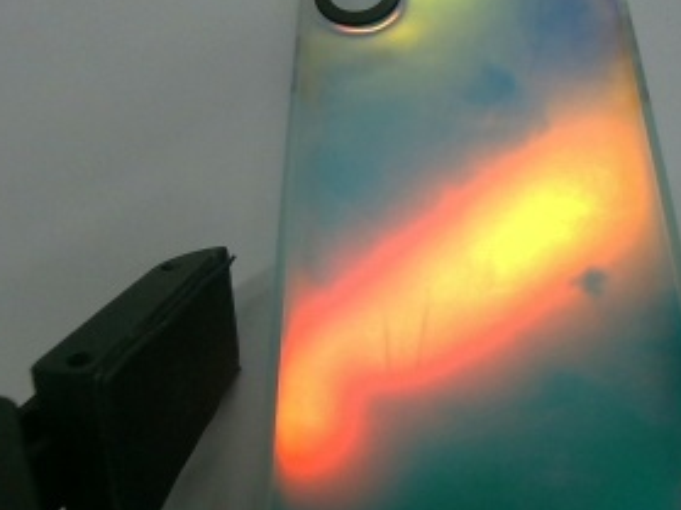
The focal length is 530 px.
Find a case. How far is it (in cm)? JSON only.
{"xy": [477, 264], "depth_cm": 9.2}
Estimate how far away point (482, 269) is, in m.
0.091
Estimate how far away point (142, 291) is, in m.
0.072
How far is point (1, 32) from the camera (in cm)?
12.7
